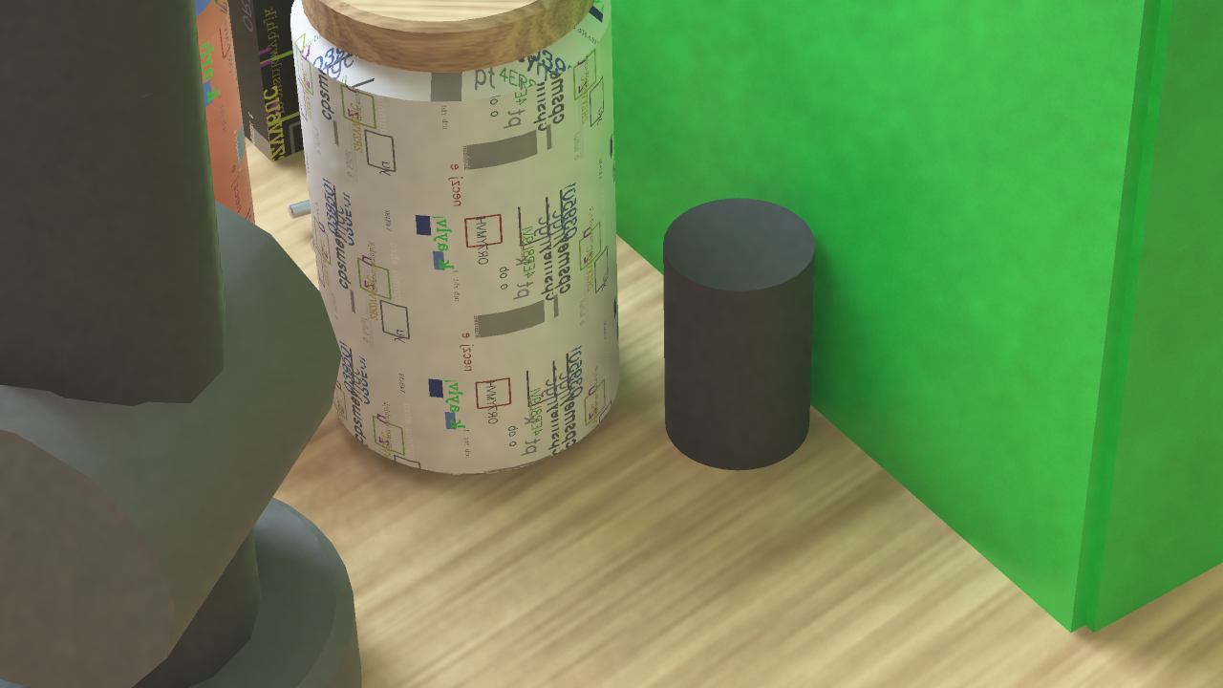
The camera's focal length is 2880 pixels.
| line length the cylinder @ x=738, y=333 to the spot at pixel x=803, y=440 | 2.1 inches |
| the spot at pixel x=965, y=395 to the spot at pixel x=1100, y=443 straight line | 1.9 inches |
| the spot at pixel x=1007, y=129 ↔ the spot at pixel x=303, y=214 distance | 10.7 inches |
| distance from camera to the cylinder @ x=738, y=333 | 30.0 inches |
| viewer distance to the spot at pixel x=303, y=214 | 34.5 inches |
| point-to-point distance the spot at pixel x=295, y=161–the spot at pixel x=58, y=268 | 12.4 inches |
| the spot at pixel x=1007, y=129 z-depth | 26.8 inches |
